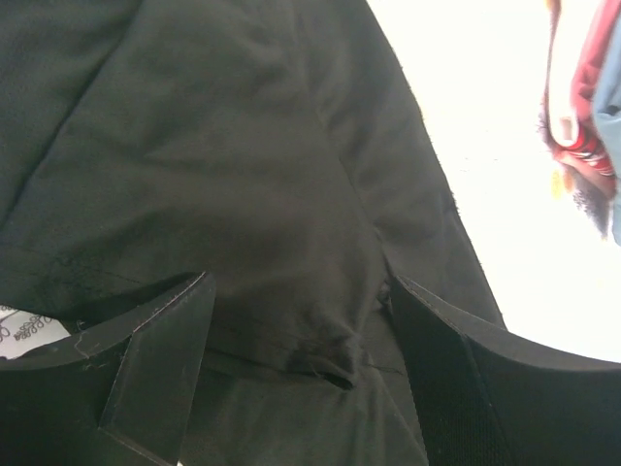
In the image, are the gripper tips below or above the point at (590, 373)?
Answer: above
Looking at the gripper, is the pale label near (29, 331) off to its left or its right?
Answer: left
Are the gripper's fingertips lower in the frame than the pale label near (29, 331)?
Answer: no
